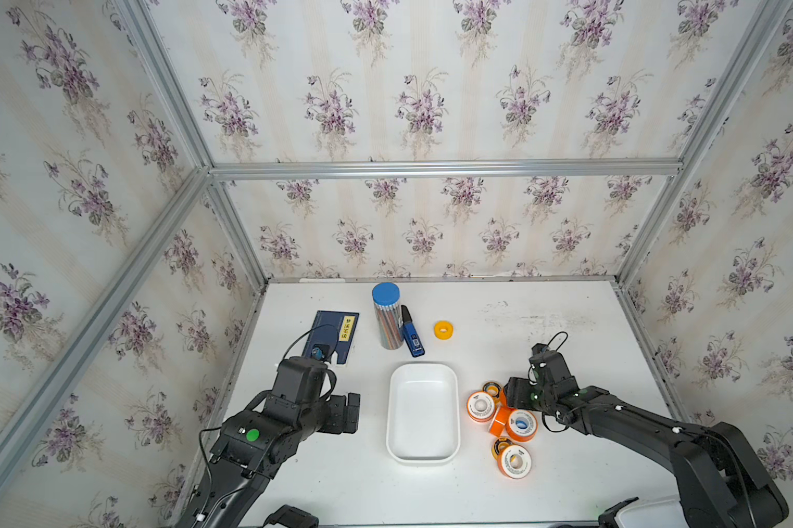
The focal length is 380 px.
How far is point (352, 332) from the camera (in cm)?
108.7
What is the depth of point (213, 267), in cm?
102.3
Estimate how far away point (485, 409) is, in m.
0.914
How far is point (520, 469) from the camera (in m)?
0.825
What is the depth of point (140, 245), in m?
0.745
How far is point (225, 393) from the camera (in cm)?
102.8
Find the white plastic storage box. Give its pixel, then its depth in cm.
(423, 416), 92.8 cm
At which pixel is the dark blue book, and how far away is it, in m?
(344, 322), 1.113 m
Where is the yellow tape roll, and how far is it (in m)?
(443, 330), 1.103 m
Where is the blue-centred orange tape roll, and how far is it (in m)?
(521, 424), 0.911 m
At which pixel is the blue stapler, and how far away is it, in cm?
(414, 343), 103.1 cm
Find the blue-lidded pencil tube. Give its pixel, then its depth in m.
(387, 295), 0.936 m
